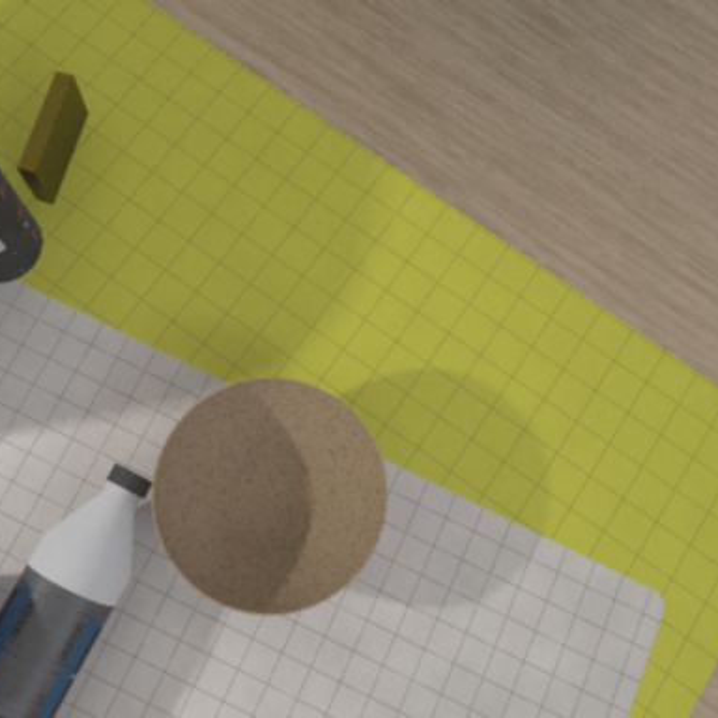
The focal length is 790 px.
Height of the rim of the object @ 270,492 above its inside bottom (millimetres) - 63 mm
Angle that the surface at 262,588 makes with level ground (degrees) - 55 deg
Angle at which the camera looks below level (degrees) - 75 deg
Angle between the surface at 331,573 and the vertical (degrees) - 30 deg
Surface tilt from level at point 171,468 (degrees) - 64 deg
